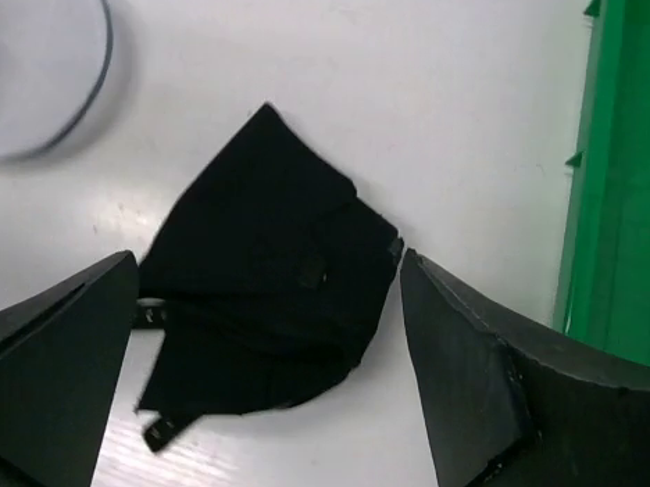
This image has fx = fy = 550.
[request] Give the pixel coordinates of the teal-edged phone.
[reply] not in the image
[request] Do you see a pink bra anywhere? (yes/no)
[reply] no
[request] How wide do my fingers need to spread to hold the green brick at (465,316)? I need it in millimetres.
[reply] no green brick visible
